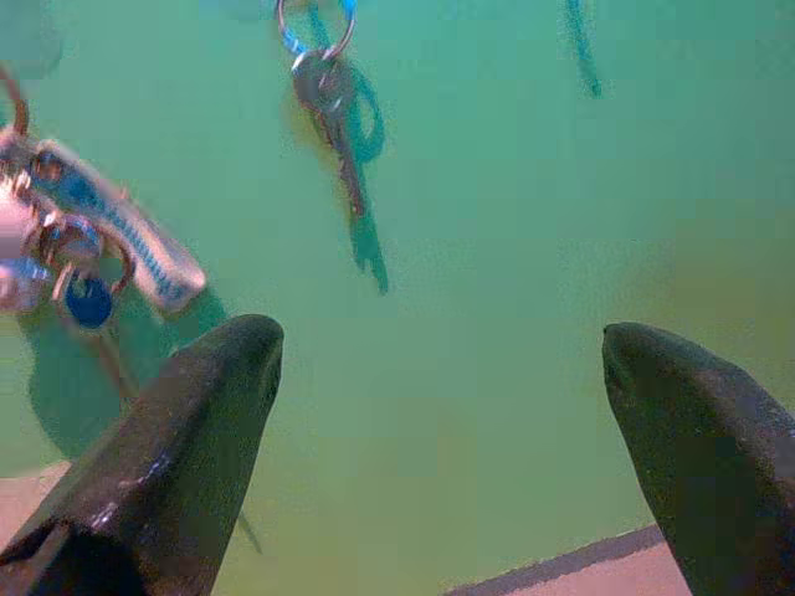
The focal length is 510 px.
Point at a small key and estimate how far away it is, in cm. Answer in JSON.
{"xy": [321, 80], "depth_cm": 15.7}
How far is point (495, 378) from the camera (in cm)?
22.7
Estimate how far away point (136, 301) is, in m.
0.174
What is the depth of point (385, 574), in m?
0.263
